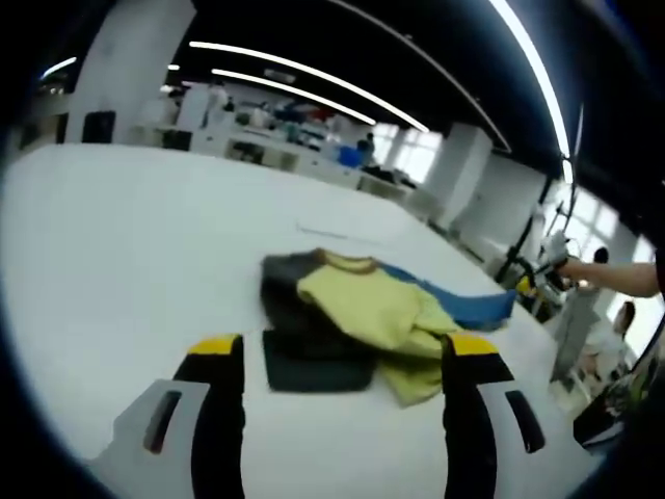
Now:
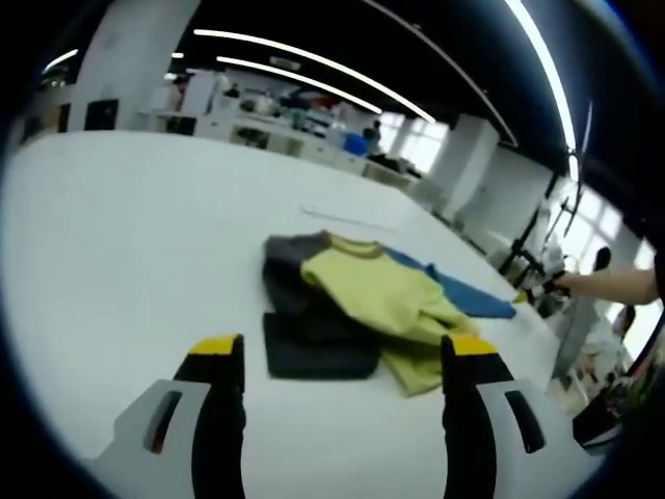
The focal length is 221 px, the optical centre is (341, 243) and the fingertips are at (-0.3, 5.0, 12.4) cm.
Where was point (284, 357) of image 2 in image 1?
[283, 372]
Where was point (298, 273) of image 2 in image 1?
[295, 292]
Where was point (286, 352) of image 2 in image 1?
[284, 368]
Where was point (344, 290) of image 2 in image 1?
[339, 307]
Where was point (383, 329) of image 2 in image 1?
[377, 343]
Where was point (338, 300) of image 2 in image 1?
[333, 318]
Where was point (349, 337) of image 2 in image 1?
[344, 352]
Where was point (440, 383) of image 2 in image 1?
[436, 390]
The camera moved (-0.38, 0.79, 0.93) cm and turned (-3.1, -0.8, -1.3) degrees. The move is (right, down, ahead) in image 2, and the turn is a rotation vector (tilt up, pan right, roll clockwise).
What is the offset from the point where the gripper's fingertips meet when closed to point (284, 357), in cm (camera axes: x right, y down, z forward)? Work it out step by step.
Same point in image 1: (283, 372)
Lens distortion: too large to triangulate
Depth by eye ≈ 16.8 cm
Right of the camera ≈ -4.8 cm
Down from the camera ≈ 9.8 cm
Offset = (right, down, depth) - fingertips = (-4.8, 9.8, 16.8) - (-0.3, 5.0, 12.4) = (-4.5, 4.8, 4.4) cm
Between the fingers? no
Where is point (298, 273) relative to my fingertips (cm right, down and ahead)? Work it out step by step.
Same point in image 1: (295, 292)
Lens distortion: small
With the camera's turn undone = (295, 292) rotated by (3.1, 0.8, 1.3) degrees = (298, 278)
Disparity in y = 278 - 273 = 5 px, too small to triangulate
Depth by eye ≈ 24.2 cm
Right of the camera = (x - centre x) · depth / focal length = (298 - 341) · 24.2 / 221 = -4.7 cm
Down from the camera = (y - centre y) · depth / focal length = (273 - 243) · 24.2 / 221 = 3.3 cm
Offset = (right, down, depth) - fingertips = (-4.7, 3.3, 24.2) - (-0.3, 5.0, 12.4) = (-4.4, -1.7, 11.8) cm
Between the fingers? no
